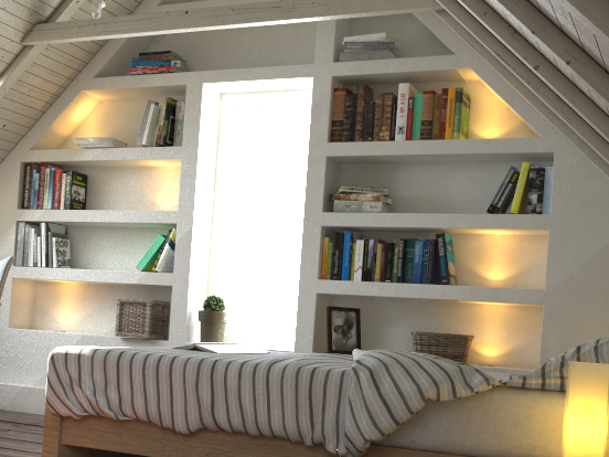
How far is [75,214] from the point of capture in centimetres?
522

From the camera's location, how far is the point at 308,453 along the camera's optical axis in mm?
2662

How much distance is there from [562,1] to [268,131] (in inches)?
149

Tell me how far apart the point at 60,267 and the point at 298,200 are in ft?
4.50

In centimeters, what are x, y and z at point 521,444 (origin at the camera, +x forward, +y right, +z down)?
(245, 54, 54)

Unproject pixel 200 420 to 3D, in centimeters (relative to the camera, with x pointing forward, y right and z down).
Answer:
(273, -30, 55)

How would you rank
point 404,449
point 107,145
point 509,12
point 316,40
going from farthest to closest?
point 107,145 > point 316,40 > point 404,449 > point 509,12

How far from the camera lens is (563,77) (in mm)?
2667

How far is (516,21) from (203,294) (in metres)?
3.16

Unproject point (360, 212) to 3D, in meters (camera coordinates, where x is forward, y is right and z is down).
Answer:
(4.65, 0.26, -0.07)

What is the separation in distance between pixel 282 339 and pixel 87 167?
1542 mm

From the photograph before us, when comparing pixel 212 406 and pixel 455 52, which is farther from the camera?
pixel 455 52

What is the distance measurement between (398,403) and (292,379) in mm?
334

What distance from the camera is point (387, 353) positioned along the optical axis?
2750mm

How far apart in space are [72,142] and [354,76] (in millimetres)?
1754

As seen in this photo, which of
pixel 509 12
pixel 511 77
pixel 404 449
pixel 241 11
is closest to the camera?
pixel 509 12

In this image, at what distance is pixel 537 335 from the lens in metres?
4.45

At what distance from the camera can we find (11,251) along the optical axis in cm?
535

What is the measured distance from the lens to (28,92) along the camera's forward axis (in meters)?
5.14

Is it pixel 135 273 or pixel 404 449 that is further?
pixel 135 273

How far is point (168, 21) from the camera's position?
14.8 ft

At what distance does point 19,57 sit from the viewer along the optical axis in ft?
16.0
